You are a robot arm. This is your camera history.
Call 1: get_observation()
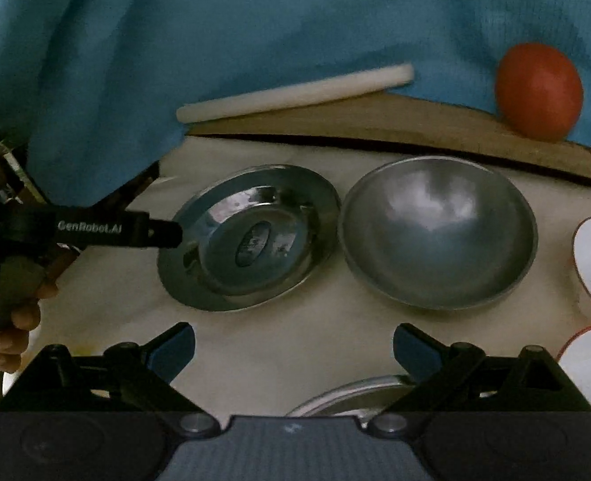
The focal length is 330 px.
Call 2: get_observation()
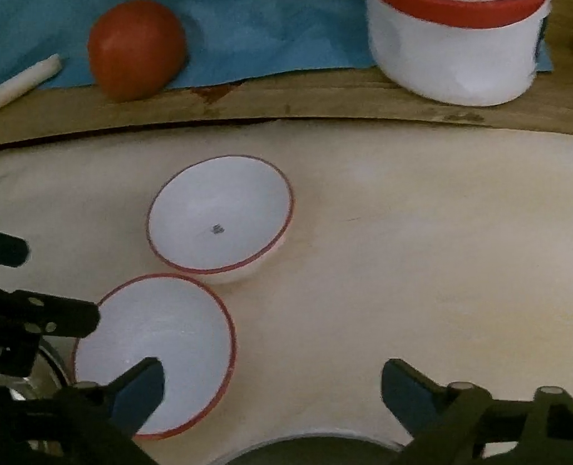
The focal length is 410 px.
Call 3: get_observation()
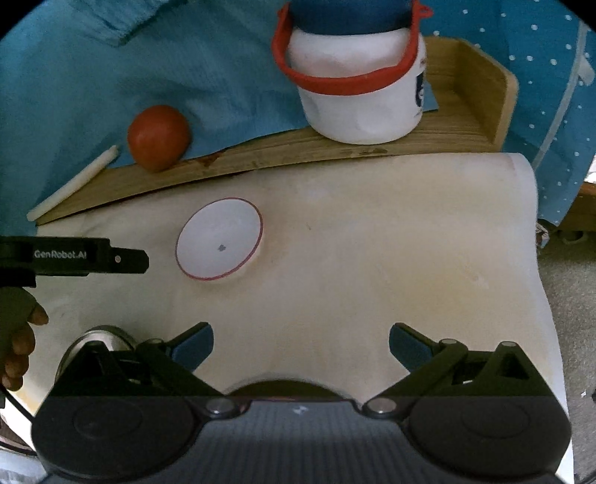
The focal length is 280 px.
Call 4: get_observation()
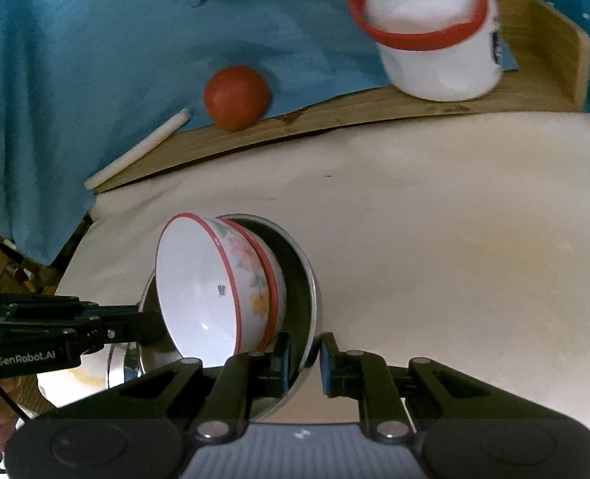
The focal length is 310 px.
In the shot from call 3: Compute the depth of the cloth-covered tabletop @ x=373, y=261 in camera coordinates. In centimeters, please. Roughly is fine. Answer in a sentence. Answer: I'd say 23 centimetres.
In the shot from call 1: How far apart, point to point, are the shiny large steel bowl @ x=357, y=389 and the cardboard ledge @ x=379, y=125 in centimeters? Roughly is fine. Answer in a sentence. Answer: I'd say 19 centimetres.
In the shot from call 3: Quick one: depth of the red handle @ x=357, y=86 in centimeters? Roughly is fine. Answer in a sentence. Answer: The red handle @ x=357, y=86 sits about 14 centimetres away.
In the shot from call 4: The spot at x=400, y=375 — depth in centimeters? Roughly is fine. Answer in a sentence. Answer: It's roughly 9 centimetres from the lens.
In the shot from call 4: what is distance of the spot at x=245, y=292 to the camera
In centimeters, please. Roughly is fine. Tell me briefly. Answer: 12 centimetres or so.
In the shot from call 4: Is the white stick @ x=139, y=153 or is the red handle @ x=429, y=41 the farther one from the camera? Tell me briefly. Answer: Looks like the white stick.
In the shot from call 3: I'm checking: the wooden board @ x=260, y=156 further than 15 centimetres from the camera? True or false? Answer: true
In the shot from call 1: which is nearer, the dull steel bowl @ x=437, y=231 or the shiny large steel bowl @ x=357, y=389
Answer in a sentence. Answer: The shiny large steel bowl is closer to the camera.
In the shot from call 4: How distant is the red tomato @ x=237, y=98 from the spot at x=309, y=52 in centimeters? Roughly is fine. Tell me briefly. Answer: Somewhere around 9 centimetres.
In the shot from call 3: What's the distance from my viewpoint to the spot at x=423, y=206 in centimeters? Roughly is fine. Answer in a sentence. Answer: I'd say 23 centimetres.
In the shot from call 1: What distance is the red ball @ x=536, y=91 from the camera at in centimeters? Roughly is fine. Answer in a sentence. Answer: It's about 16 centimetres away.
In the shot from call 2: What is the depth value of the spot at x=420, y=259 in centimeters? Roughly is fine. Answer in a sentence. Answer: The spot at x=420, y=259 sits about 23 centimetres away.
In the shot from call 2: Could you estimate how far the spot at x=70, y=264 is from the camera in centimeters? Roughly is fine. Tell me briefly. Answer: 26 centimetres or so.
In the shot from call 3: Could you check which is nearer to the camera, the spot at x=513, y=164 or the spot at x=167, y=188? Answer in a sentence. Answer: The spot at x=513, y=164 is the nearer one.
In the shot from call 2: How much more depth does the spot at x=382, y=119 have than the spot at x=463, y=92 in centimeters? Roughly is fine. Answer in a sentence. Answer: The spot at x=382, y=119 is 5 centimetres farther back.
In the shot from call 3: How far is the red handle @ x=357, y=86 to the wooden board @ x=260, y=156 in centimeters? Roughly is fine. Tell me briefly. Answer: Around 12 centimetres, point to point.
